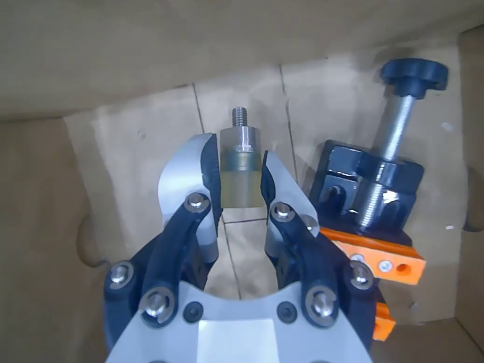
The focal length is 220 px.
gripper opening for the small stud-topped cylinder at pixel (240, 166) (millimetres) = 23
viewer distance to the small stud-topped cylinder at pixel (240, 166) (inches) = 5
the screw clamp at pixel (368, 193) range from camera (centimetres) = 13
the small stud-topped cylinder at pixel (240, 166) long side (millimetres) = 56
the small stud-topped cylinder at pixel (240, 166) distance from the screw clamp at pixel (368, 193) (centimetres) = 8
